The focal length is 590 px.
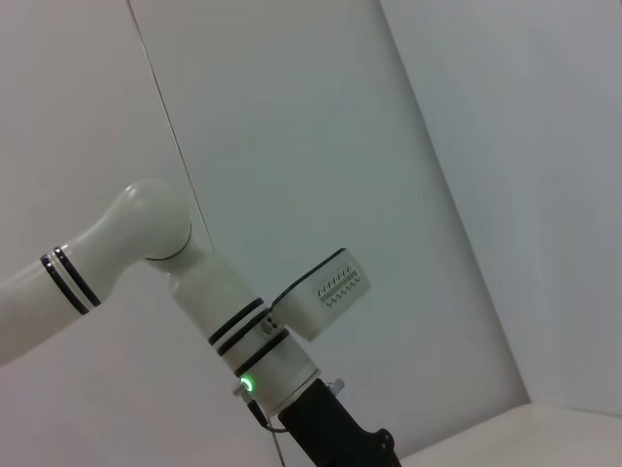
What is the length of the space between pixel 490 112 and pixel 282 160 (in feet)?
1.08

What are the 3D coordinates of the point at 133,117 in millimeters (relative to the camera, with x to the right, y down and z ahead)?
(-284, -182, 913)

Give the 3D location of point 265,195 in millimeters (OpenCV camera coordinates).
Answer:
(-83, -64, 939)

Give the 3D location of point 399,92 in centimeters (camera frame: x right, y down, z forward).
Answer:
(14.0, -24.1, 100.3)

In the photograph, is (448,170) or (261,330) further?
(448,170)

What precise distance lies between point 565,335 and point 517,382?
21.0cm

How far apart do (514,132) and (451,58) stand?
6.46 inches

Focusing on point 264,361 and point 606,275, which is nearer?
point 264,361

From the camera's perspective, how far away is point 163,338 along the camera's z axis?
34.43 inches

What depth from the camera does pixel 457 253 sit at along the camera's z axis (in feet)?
3.22

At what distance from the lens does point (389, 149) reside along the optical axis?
38.84 inches

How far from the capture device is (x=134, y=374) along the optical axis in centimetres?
85.9

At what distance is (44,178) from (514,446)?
0.75 m

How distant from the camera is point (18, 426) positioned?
817mm

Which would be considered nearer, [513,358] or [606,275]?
[606,275]

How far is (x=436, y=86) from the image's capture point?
910mm

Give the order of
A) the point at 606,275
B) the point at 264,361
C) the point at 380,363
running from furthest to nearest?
the point at 380,363, the point at 606,275, the point at 264,361

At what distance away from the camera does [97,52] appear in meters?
0.92

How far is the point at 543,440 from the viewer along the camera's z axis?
2.469 feet

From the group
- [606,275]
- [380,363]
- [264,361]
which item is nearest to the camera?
[264,361]

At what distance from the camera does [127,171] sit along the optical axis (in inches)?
35.43

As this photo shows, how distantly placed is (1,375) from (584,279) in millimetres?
779

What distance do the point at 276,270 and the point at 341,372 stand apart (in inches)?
7.40
